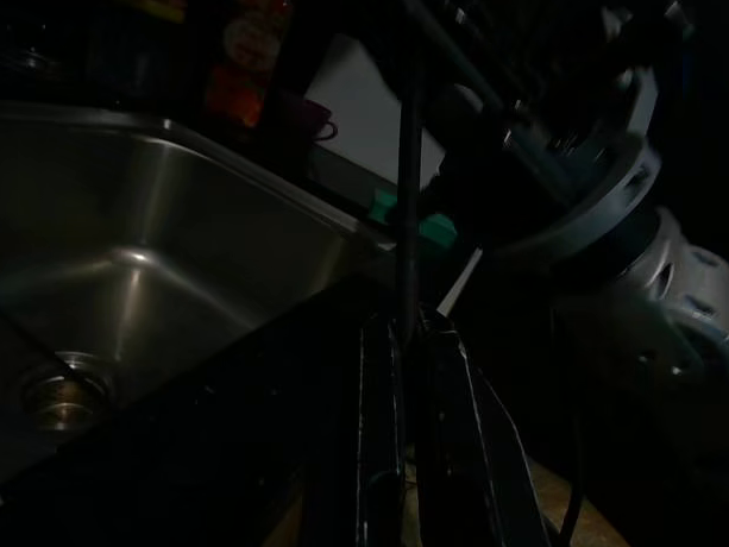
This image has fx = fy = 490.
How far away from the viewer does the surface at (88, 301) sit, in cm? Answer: ~60.3 cm
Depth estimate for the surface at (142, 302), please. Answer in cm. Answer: ~63.9 cm
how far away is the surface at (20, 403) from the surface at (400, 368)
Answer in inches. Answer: ~20.4 in
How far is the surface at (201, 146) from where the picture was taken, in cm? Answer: ~67.0 cm
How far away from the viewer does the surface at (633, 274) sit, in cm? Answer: ~16.4 cm
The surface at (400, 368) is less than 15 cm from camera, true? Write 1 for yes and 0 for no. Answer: 1
